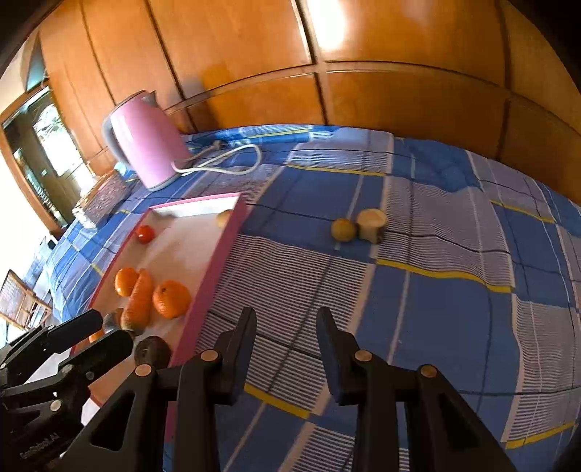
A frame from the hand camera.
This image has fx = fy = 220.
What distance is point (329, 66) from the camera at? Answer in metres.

Around 0.313 m.

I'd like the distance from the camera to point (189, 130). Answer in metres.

0.547 m or so.

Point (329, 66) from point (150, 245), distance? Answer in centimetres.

The distance is about 45.7 cm.

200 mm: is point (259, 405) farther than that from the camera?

No.

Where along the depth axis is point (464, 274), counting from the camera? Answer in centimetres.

Looks like 17.0 cm.

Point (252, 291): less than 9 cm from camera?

No.

